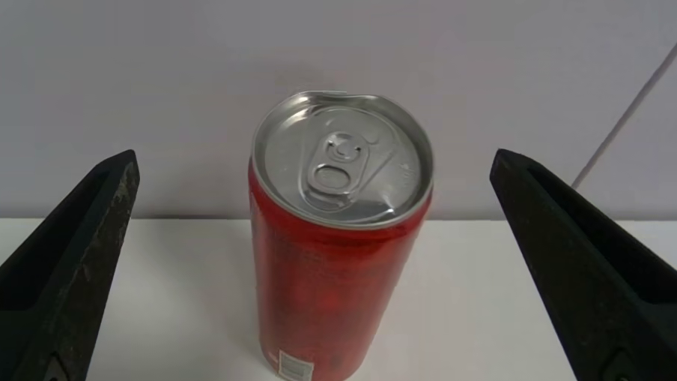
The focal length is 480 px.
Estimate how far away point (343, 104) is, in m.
0.157
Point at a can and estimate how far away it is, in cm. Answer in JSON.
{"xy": [343, 156], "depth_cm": 14.4}
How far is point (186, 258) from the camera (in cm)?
29.2
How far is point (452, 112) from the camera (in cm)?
24.4
